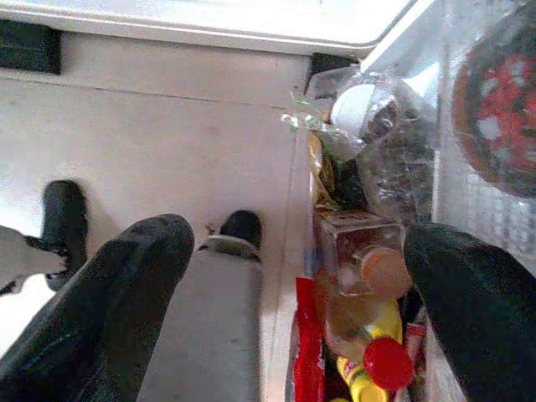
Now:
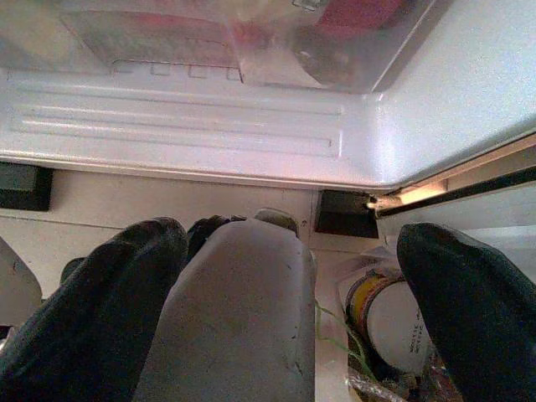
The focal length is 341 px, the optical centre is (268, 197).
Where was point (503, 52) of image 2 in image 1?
out of view
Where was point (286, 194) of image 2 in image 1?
[276, 59]
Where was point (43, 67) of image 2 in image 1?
out of view
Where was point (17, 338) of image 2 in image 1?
on the gripper
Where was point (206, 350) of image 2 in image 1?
on the gripper
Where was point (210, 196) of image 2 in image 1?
[209, 60]
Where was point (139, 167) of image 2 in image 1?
[148, 17]
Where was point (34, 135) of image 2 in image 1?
out of view
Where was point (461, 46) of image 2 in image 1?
out of view
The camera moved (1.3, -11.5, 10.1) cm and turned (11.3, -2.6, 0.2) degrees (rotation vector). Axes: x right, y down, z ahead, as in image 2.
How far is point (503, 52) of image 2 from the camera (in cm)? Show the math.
Same point in image 1: out of view, so can't triangulate
Depth by eye: about 21.6 cm
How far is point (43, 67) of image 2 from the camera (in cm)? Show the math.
Same point in image 1: out of view, so can't triangulate
Depth by eye: about 41.2 cm
